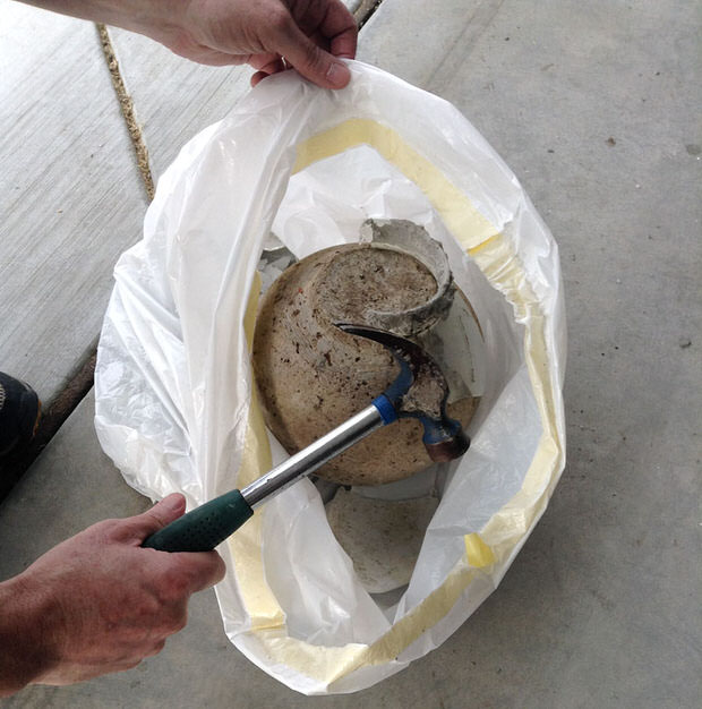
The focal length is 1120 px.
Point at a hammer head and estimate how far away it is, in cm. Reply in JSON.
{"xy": [419, 393], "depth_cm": 89.5}
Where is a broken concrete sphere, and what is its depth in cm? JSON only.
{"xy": [340, 359], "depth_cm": 93.0}
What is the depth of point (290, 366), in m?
0.955
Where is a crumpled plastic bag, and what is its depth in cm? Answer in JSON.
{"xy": [213, 389], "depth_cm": 91.6}
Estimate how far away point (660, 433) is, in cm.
115.6
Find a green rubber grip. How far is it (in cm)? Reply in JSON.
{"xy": [203, 526], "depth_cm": 83.2}
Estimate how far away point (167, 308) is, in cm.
109.8
